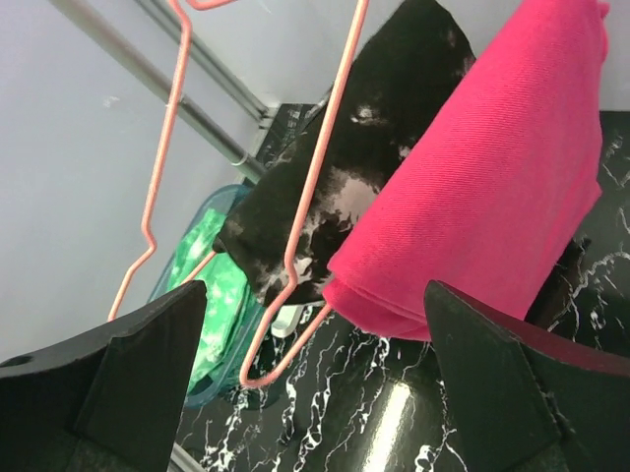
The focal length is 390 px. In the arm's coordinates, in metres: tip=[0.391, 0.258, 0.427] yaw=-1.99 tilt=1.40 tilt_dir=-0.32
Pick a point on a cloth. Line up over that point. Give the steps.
Cloth: pixel (479, 211)
Where the gripper would land: (484, 397)
Gap right in the image ~ 0.058 m
Gap up in the image ~ 0.075 m
Image right, in the arm's axes = (cos(yaw), sin(yaw)) = (cos(-1.99), sin(-1.99)) = (-0.407, -0.913)
Image up, in the arm's axes = (-sin(yaw), cos(yaw)) = (0.913, -0.407)
Move = gap right * image right + gap up * image up = 0.058 * (-0.407, -0.913) + 0.075 * (0.913, -0.407) = (0.045, -0.083) m
Target = tip + move = (0.391, 0.258) + (0.045, -0.083) = (0.436, 0.175) m
Distance to move = sqrt(0.045**2 + (-0.083)**2) = 0.094 m
Lined up already (within 0.02 m)? 0.094 >= 0.02, so no
